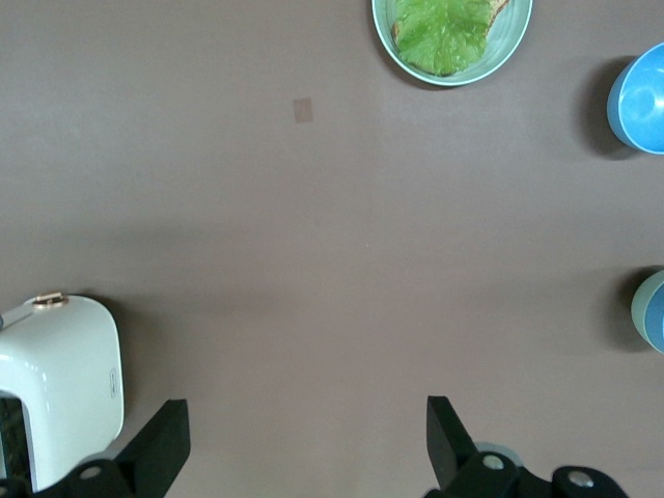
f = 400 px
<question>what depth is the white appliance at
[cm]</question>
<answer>45.2 centimeters</answer>
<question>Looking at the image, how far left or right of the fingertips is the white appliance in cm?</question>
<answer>30.2 centimeters to the left</answer>
